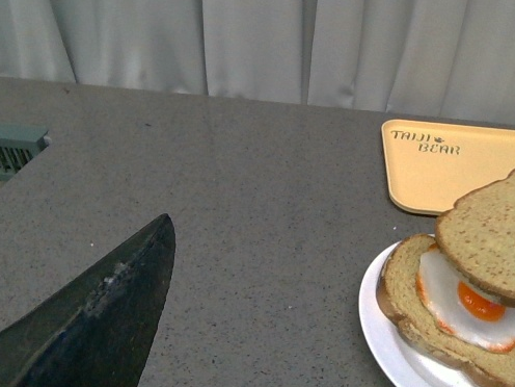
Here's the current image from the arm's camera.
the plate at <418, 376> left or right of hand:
right
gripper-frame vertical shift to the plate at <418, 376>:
24.8 centimetres down
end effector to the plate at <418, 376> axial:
11.5 centimetres
